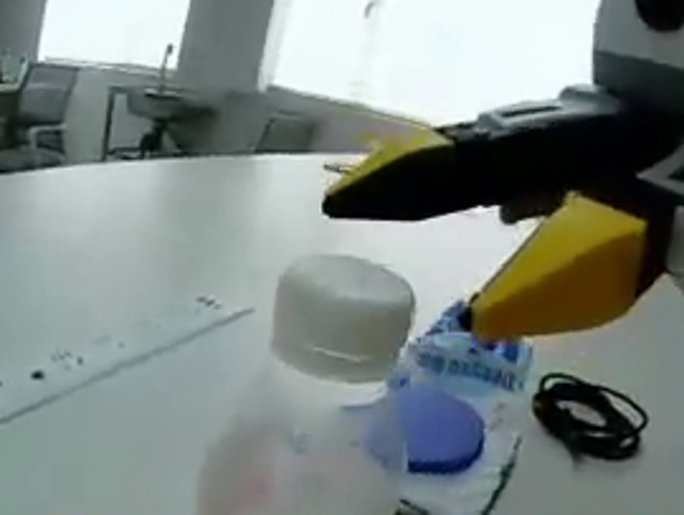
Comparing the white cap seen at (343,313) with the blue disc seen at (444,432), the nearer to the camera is the white cap.
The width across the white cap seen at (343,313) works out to 30 millimetres.
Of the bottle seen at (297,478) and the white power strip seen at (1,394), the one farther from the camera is the white power strip.
